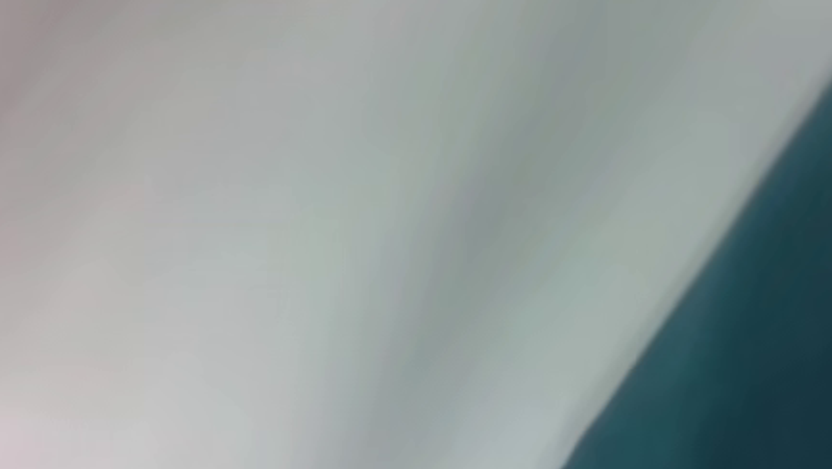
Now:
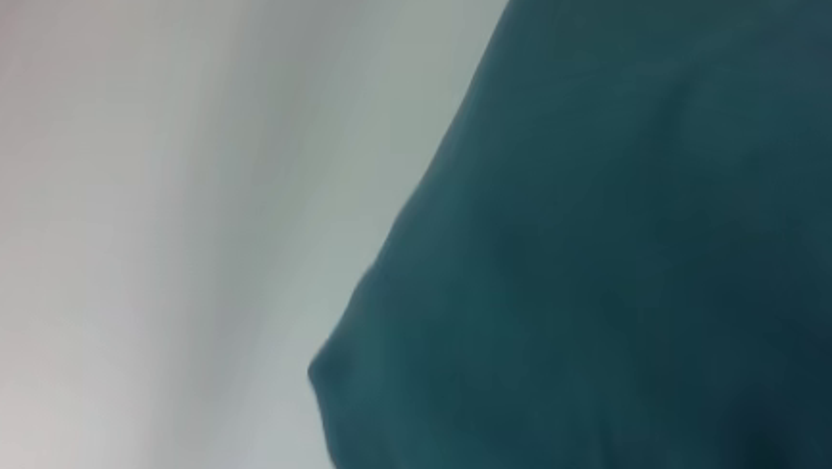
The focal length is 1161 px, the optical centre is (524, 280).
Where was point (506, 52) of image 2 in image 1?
[736, 262]
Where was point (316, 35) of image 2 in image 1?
[499, 180]
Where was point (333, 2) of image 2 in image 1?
[522, 149]
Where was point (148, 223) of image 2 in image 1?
[288, 342]
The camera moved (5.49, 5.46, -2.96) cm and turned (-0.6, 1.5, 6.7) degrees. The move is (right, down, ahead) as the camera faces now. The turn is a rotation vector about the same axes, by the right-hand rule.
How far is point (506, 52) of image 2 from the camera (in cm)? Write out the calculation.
Match in image 1: (736, 262)
Lens distortion: small
With the camera's turn undone = (736, 262) rotated by (0.6, -1.5, -6.7) degrees = (701, 227)
Disparity in x = 701 - 506 = 195 px
Pixels from centre = 701 - 524 = 177 px
Depth = (focal length × move right - pixels from centre × move ahead) / disparity = (1161 × 5.49 - 177 × (-2.96)) / 195 = (6373.89 - (-523.92)) / 195 = 6897.81 / 195 = 35.4 cm
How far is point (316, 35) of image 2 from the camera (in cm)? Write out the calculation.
Match in image 1: (499, 180)
Lens distortion: small
With the camera's turn undone = (499, 180) rotated by (0.6, -1.5, -6.7) degrees = (456, 173)
Disparity in x = 456 - 316 = 140 px
Pixels from centre = 456 - 524 = -68 px
Depth = (focal length × move right - pixels from centre × move ahead) / disparity = (1161 × 5.49 - (-68) × (-2.96)) / 140 = (6373.89 - 201.28) / 140 = 6172.61 / 140 = 44.1 cm
